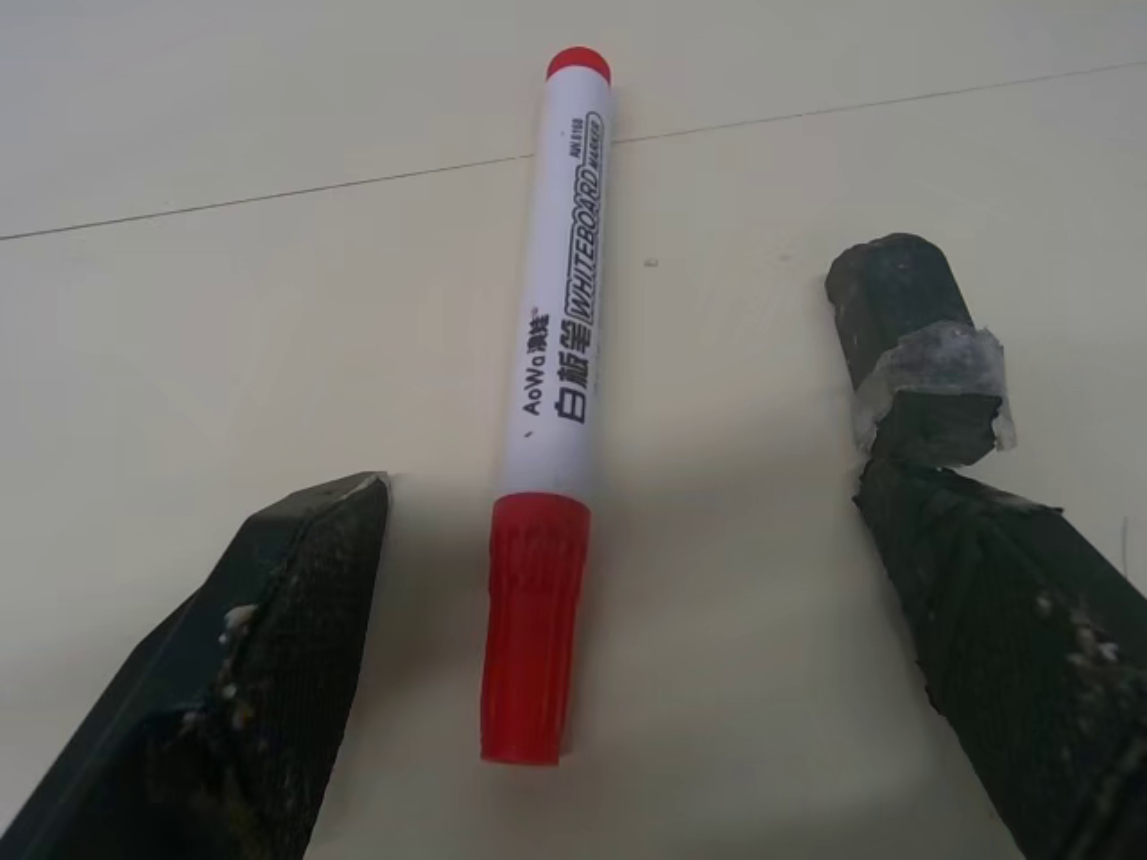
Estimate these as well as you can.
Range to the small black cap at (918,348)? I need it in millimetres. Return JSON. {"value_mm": 95}
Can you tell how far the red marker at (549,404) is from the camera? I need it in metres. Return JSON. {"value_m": 0.100}
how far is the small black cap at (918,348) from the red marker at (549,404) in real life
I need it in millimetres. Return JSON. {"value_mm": 51}
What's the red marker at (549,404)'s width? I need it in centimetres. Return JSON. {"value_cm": 1.2}
